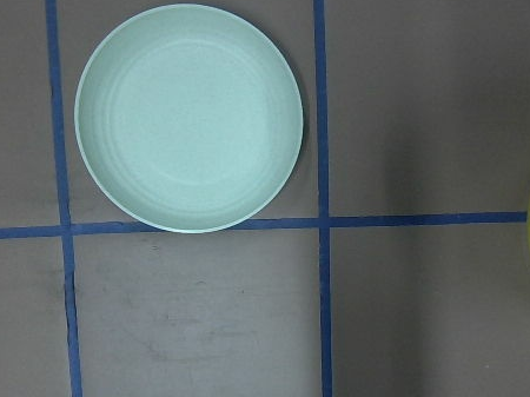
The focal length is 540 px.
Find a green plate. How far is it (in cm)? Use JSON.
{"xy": [187, 104], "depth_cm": 50.1}
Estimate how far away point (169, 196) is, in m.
0.507
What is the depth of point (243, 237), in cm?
52.0
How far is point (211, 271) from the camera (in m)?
0.522
